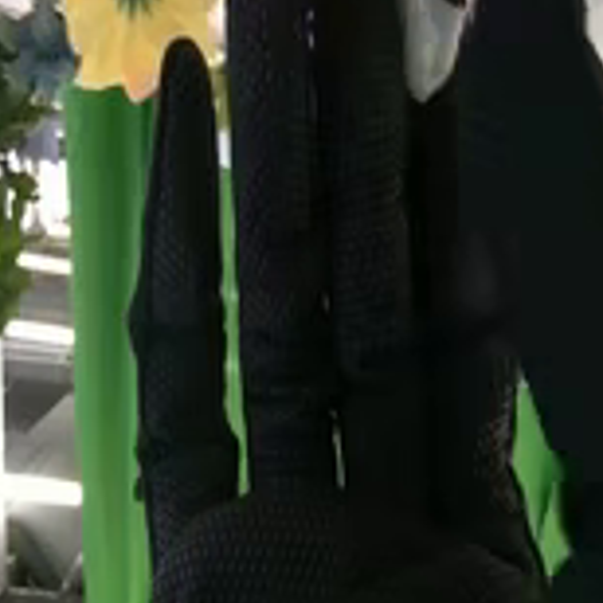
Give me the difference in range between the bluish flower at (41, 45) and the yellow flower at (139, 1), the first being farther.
0.09 metres.
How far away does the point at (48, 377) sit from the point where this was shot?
3.84 metres.
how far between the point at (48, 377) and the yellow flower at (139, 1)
4.26 metres.
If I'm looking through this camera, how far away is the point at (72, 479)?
3.46 metres.
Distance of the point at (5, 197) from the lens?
2.69 metres.
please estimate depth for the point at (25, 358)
3.78 metres.
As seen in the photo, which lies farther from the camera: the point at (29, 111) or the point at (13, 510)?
The point at (13, 510).
